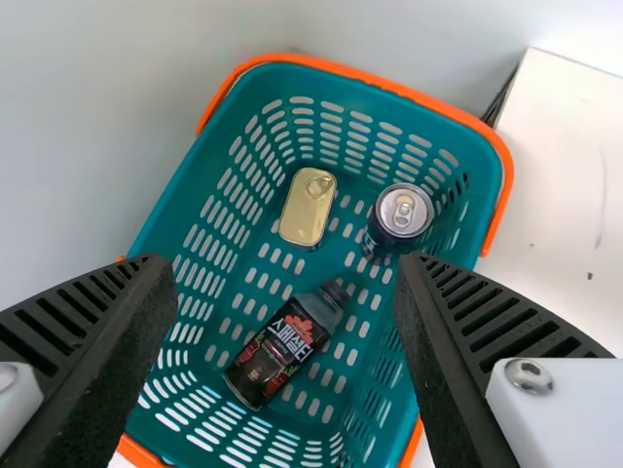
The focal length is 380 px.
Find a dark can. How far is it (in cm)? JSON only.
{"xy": [405, 210], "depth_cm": 36.3}
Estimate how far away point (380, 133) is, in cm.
42.1
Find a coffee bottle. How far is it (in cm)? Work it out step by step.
Position in the image: (282, 346)
Edges: (236, 395), (340, 286)
Size in pixels = sqrt((340 - 236)^2 + (395 - 286)^2) = 151 px
Actual size ≈ 16.3 cm
Distance = focal length * actual size / size in pixels = 380 * 16.3 / 151 = 41.0 cm
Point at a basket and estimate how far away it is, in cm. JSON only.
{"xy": [147, 244], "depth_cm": 31.5}
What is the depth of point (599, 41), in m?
0.381
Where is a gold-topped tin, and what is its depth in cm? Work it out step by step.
Position in the image: (307, 207)
Edges: (295, 244), (318, 169)
Size in pixels = sqrt((318 - 295)^2 + (244 - 169)^2) = 78 px
Actual size ≈ 10.2 cm
Distance = focal length * actual size / size in pixels = 380 * 10.2 / 78 = 49.7 cm
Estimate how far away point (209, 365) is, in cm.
47.8
